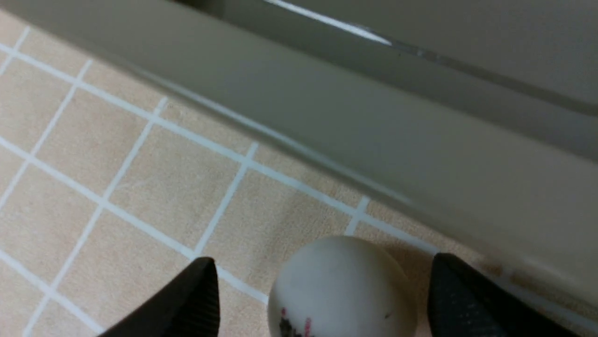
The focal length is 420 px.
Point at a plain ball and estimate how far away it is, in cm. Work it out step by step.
Location: (341, 293)
Opposite edges: (272, 286), (411, 286)
Size in pixels = 411 − 272 = 139 px
Physical size ≈ 3.6 cm
Depth = focal length × physical size / size in pixels = 420 × 3.6 / 139 = 10.9 cm
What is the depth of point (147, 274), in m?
0.156
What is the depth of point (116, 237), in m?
0.164
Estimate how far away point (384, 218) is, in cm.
14.0
